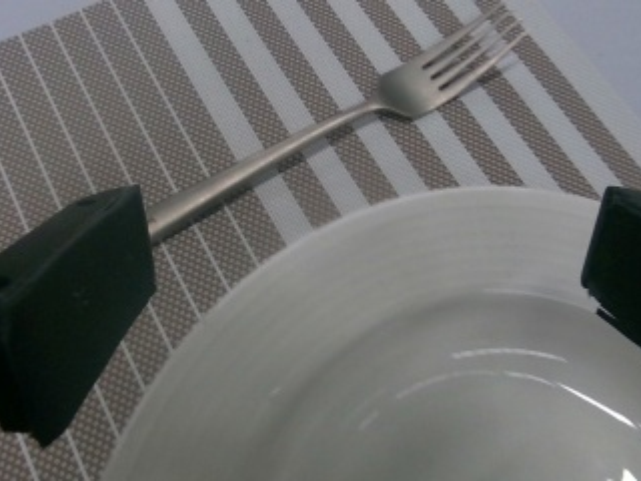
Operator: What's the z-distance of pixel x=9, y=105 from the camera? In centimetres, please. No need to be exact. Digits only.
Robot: 16
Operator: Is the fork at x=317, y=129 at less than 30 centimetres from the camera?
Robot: yes
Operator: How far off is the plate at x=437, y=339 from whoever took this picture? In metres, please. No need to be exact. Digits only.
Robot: 0.13
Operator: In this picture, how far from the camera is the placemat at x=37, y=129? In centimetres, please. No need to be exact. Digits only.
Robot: 16
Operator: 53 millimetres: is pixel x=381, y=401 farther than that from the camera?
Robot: yes
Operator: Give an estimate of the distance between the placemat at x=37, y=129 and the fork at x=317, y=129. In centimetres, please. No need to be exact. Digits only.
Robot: 10
